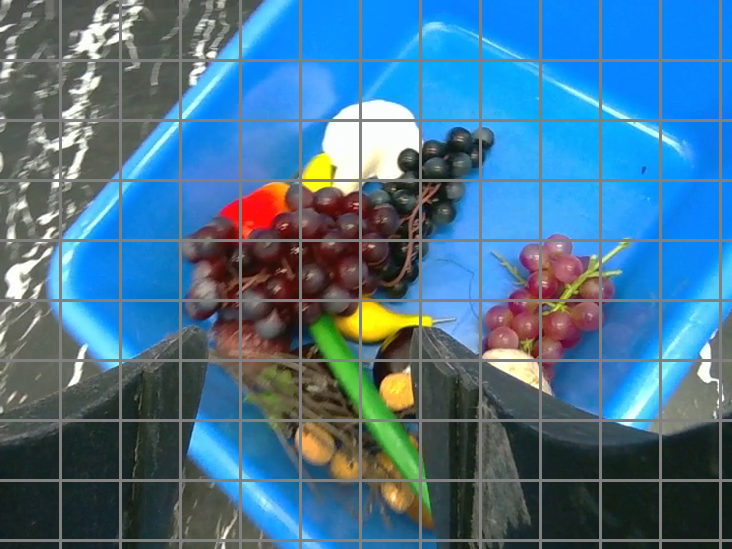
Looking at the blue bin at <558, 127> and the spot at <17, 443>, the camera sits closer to the spot at <17, 443>.
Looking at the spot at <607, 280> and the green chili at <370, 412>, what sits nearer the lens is the green chili at <370, 412>.
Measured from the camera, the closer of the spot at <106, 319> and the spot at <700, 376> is the spot at <106, 319>.
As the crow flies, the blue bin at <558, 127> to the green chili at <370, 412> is 26.7cm.
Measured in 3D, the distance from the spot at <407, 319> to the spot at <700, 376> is 19.5cm.
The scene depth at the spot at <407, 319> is 35.0cm.
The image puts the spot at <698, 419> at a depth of 33.1cm.
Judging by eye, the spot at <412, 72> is 42.0cm from the camera.
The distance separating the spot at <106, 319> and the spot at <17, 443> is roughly 24.3cm.
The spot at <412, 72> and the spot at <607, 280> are 22.9cm apart.
